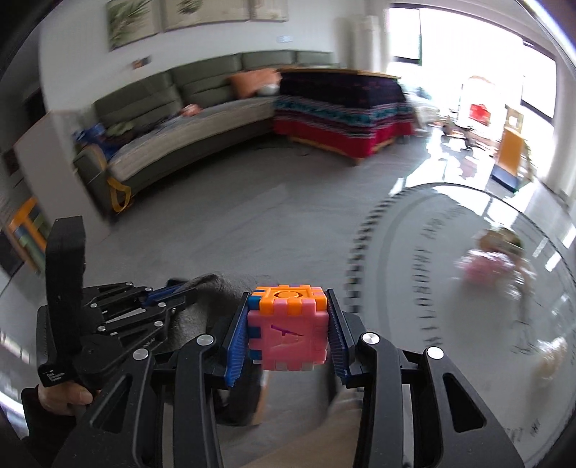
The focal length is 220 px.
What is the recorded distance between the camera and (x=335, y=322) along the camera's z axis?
87 mm

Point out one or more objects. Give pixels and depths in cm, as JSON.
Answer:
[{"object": "foam puzzle cube", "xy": [288, 334], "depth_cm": 9.6}, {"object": "cloth-covered table", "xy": [342, 111], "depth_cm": 121.7}, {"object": "cloth", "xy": [212, 288], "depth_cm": 21.0}, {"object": "sofa", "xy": [187, 126], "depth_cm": 123.4}]

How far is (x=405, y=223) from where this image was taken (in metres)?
0.40

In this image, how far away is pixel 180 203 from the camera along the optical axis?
4.276ft

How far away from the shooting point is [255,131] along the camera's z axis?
5.352 ft

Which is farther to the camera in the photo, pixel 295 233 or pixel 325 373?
pixel 295 233

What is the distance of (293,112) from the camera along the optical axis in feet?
4.91

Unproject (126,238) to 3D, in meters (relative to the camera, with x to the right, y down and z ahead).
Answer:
(-1.025, -0.028, 1.128)

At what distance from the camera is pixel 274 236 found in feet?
3.33

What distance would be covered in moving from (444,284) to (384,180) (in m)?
1.17

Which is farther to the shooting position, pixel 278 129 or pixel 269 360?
pixel 278 129

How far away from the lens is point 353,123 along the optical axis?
120.8 centimetres

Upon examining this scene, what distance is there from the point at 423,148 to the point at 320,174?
1.28 meters

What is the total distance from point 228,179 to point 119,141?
95.9 cm

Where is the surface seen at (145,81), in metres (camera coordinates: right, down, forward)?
(-1.254, -1.416, 1.251)

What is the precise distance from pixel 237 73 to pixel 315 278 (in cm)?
206.3

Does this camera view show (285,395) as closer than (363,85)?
Yes

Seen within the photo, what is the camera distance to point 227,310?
0.21 m
